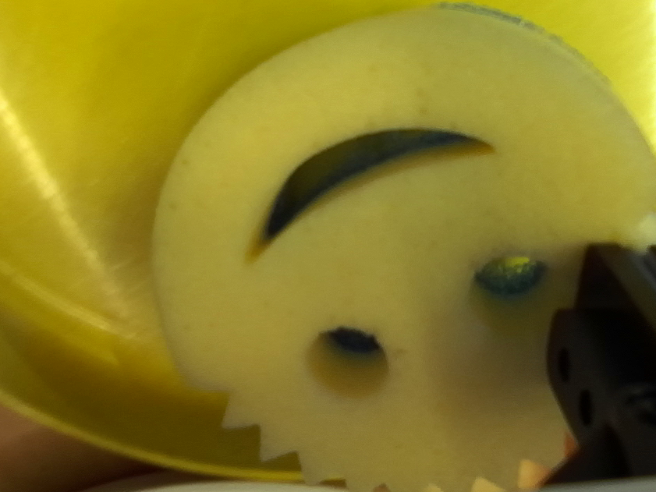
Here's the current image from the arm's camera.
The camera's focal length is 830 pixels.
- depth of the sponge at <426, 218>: 150 mm
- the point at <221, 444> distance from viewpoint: 204 mm
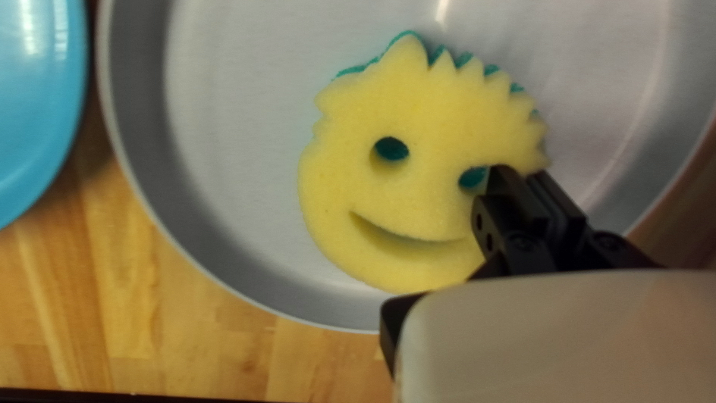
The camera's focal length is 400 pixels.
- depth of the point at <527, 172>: 144 mm
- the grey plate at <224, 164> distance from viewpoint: 189 mm
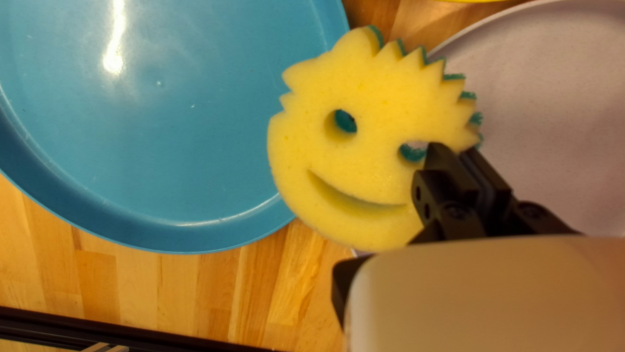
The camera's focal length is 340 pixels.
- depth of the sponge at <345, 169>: 161 mm
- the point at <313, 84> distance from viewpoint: 151 mm
